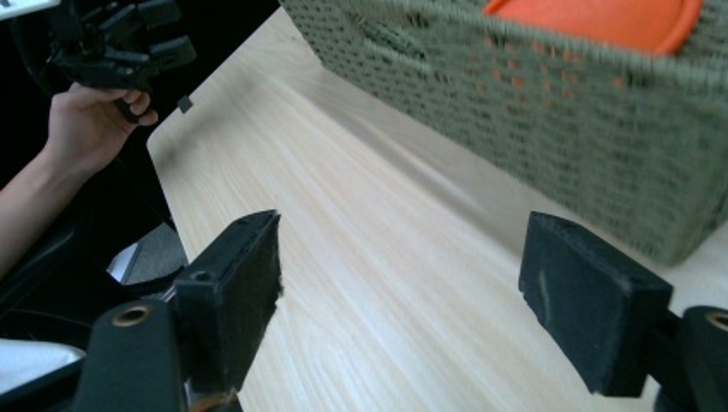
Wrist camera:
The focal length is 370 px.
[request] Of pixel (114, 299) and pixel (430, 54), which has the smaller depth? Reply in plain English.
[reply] Pixel (430, 54) is nearer the lens.
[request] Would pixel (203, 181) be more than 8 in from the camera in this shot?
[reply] yes
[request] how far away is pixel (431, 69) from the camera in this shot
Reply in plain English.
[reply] It's about 8.9 in away.
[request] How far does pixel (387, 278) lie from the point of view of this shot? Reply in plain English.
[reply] It's 10.2 in away.
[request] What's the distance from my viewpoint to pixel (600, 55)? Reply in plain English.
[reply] Depth: 4.8 in.
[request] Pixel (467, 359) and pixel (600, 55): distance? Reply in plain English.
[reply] Just about 6.4 in.
